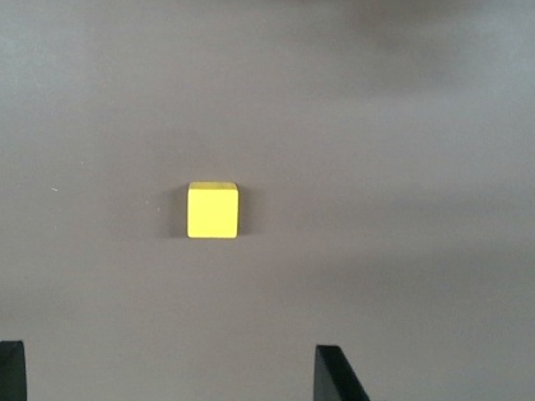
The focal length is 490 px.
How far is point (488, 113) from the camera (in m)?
0.520
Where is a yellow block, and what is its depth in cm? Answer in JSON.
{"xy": [210, 200], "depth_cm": 48.5}
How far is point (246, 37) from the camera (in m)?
0.509
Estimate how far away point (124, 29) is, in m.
0.508
